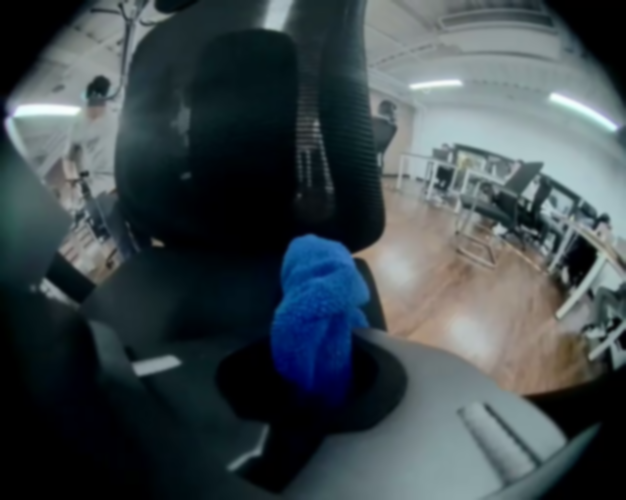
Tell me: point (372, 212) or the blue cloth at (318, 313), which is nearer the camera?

the blue cloth at (318, 313)

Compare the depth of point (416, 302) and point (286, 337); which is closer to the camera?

point (286, 337)

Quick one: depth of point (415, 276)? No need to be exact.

0.88 m

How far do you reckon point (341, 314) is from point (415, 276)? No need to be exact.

1.05 m

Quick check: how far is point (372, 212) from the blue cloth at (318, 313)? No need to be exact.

0.11 m

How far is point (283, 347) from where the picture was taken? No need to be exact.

0.07 m

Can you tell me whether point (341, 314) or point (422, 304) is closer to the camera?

point (341, 314)

